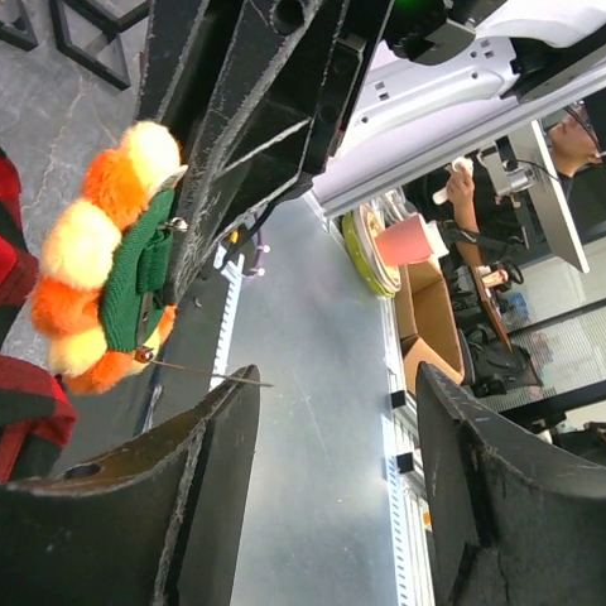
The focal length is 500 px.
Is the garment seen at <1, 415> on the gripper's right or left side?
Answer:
left
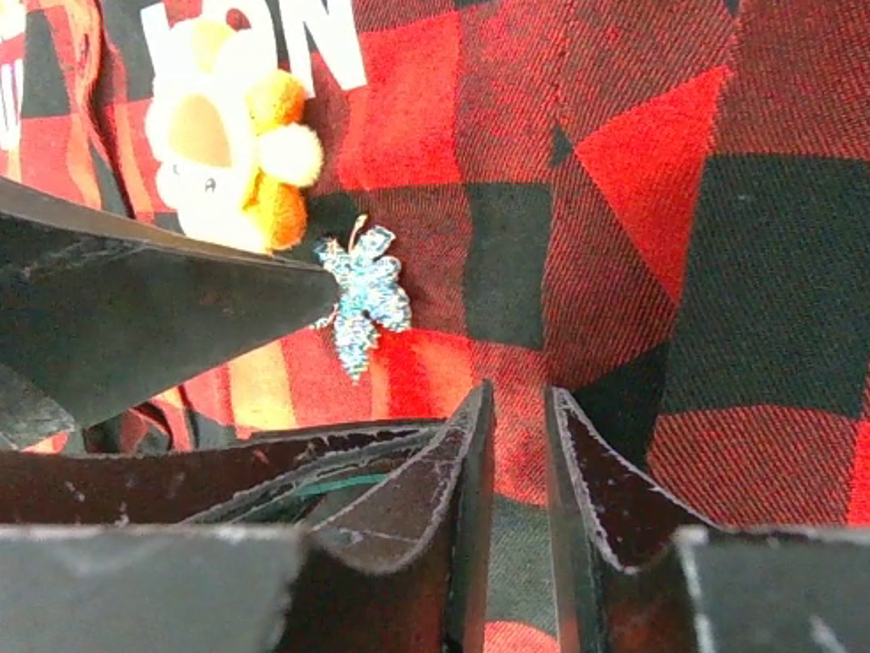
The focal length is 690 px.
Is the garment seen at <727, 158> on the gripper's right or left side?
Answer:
right
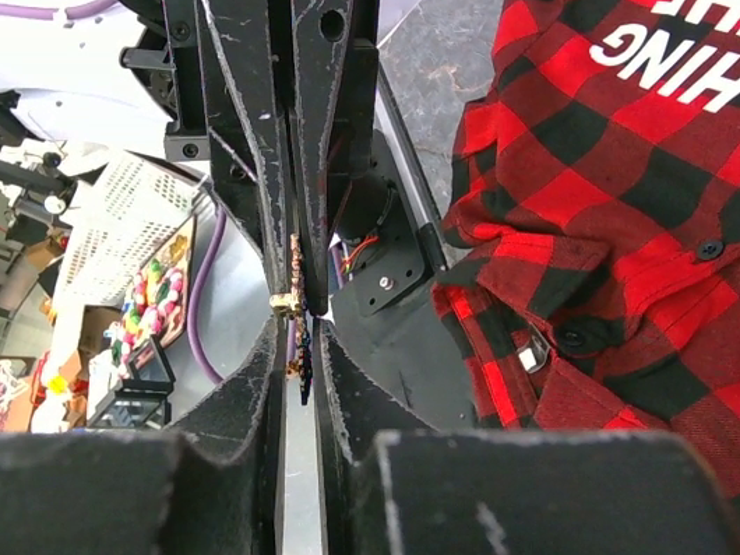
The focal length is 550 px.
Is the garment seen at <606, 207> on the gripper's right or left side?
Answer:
right
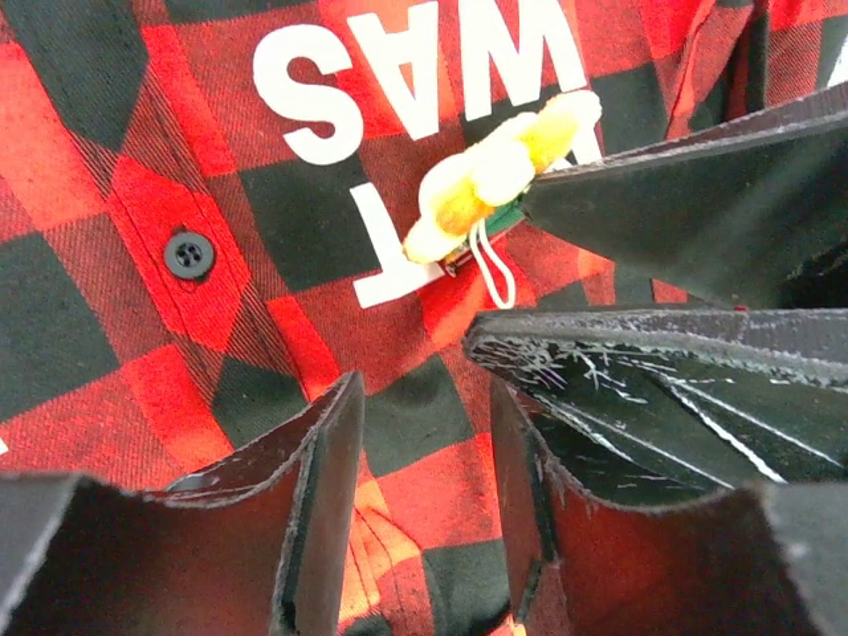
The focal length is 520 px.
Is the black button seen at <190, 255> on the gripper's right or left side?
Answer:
left
